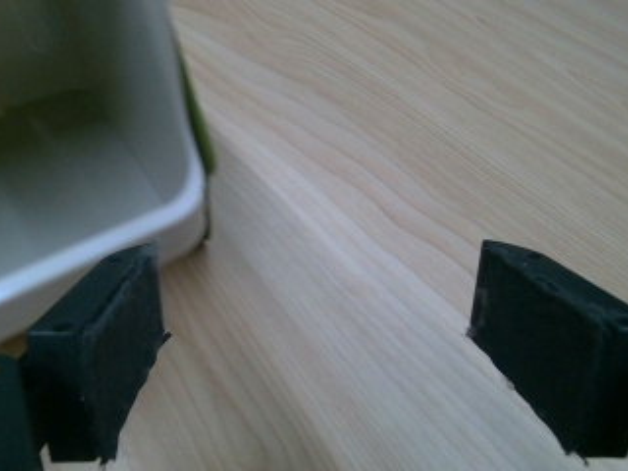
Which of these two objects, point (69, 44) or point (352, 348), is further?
point (69, 44)

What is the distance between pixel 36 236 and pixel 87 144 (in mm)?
62

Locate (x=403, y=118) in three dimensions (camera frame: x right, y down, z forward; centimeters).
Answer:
(5.2, -6.8, 25.4)

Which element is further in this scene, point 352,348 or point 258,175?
point 258,175

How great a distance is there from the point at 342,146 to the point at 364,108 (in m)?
0.035

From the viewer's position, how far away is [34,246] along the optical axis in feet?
0.597

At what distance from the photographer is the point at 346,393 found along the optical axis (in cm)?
16.5

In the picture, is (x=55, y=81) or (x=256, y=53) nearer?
(x=55, y=81)

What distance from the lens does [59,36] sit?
0.715 feet

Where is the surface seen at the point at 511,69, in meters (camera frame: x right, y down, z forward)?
(0.130, -0.110, 0.292)

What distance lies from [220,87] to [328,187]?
0.100m

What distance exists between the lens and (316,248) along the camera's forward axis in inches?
7.87

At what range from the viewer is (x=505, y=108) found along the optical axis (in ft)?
0.876

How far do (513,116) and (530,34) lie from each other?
0.102 metres

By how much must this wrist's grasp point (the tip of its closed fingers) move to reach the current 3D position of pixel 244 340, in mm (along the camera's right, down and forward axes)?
(-28, 36, 60)

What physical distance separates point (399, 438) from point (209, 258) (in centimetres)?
10.7

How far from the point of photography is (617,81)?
0.295 m

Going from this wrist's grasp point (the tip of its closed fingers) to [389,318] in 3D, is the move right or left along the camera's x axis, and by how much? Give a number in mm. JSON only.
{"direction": "right", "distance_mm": 32}

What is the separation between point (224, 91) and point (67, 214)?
0.118 m

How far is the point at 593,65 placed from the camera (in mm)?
304

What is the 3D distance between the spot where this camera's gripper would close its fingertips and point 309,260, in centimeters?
8.4

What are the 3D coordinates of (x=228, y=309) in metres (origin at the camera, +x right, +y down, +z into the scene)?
(-0.036, 0.031, 0.179)

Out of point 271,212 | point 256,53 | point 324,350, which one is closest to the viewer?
point 324,350

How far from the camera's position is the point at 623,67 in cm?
30.6

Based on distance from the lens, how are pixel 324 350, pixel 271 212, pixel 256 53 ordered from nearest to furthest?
pixel 324 350
pixel 271 212
pixel 256 53

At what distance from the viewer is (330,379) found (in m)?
0.167

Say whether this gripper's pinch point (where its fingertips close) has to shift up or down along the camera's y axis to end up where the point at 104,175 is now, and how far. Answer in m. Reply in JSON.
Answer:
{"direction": "up", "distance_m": 0.037}
